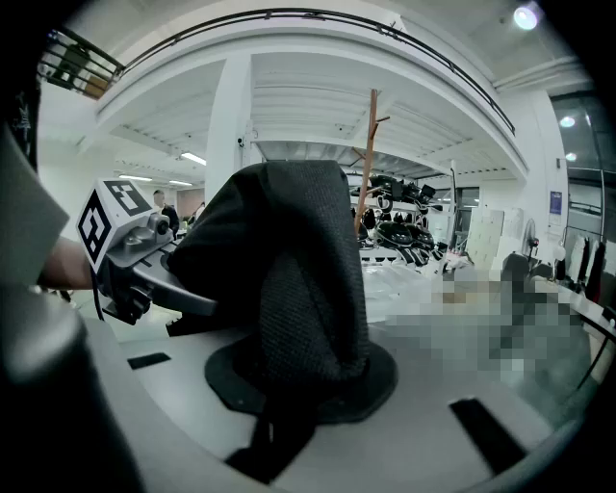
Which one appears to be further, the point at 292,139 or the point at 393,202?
the point at 393,202

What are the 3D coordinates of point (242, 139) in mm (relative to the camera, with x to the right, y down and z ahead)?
(-475, -752, 864)

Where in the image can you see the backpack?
[289, 279]

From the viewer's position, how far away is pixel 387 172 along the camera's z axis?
1.598m

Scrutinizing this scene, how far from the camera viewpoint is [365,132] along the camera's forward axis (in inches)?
79.88

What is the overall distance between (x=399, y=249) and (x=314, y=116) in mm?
2411

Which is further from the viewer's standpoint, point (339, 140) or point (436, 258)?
point (436, 258)

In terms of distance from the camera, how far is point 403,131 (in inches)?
76.80

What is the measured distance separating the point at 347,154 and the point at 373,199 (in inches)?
19.99

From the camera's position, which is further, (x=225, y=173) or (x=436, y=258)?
(x=436, y=258)

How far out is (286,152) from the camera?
48.54 inches

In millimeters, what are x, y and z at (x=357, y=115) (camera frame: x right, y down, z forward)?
(787, -2047, 1807)

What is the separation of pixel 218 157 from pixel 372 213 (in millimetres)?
1713

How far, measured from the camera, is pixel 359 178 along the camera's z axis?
3.549ft

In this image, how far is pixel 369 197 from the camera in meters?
1.109

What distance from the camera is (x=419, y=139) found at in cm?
203.4

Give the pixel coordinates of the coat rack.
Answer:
(371, 144)

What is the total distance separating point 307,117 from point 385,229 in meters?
2.232

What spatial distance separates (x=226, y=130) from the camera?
2.549 feet
